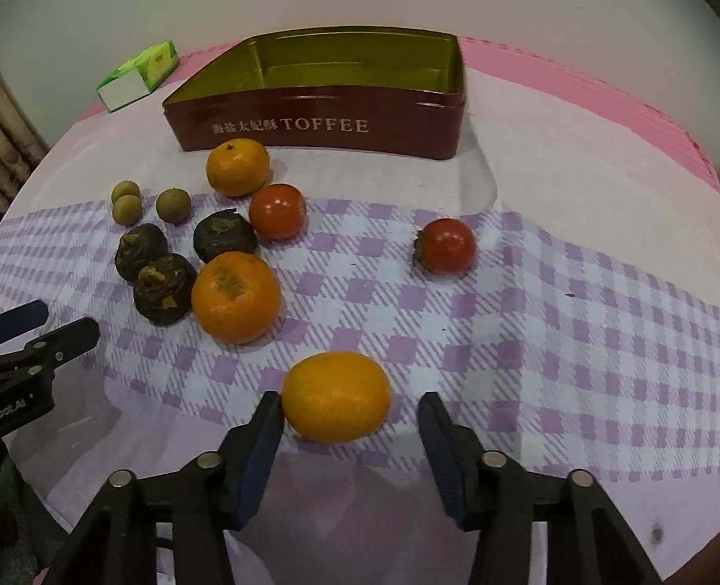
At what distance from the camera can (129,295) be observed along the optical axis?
0.16 m

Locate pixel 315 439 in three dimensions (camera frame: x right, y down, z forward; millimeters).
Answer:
(-16, 52, 103)

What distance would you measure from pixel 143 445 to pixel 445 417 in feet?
0.48

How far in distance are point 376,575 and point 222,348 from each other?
0.418ft

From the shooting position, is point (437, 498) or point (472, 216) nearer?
point (437, 498)

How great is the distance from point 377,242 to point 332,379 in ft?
0.29

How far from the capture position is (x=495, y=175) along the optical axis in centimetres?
17.8

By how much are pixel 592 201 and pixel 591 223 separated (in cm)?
2.7

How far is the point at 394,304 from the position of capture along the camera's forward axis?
15.0 cm

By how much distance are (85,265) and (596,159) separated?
44.2cm

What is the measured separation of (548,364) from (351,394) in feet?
0.30

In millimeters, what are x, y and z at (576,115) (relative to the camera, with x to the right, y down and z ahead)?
(240, -202, 248)

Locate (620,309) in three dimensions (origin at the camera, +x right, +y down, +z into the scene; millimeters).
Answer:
(158, 6, 143)

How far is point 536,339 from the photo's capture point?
0.12m

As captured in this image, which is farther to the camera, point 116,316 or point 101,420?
point 116,316

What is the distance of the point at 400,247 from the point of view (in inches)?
6.50

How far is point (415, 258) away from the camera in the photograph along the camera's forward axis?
0.15 m

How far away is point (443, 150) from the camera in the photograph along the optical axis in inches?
7.56

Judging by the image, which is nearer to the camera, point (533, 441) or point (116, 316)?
point (533, 441)

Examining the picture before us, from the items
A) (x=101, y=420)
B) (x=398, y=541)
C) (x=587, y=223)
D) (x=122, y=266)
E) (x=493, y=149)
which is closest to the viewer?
(x=398, y=541)

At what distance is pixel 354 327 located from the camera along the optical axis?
0.14m

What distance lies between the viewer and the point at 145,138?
25.8cm

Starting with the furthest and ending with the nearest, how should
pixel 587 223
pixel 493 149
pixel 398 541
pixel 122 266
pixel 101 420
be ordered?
pixel 493 149
pixel 587 223
pixel 122 266
pixel 101 420
pixel 398 541
